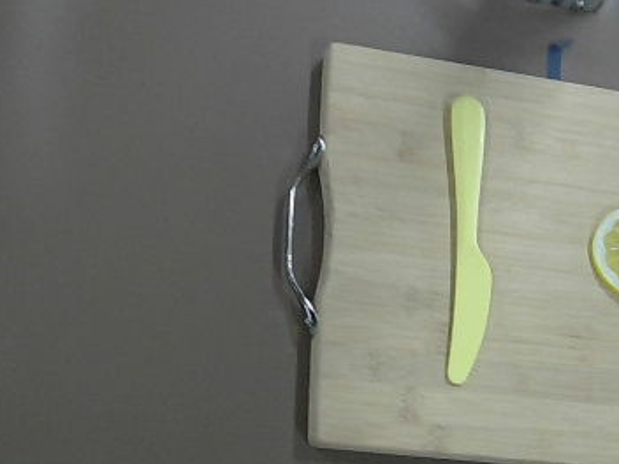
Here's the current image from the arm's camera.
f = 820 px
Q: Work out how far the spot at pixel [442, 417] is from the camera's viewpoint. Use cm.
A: Approximately 44.4 cm.
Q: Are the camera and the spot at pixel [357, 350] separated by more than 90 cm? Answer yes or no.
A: No
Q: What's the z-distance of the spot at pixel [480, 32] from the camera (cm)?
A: Its depth is about 55.3 cm.
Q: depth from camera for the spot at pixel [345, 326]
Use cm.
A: Roughly 44.9 cm from the viewpoint.
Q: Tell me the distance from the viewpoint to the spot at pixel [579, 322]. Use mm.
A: The depth is 485 mm.
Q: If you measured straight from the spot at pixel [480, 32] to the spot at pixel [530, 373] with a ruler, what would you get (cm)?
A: I get 23.0 cm.
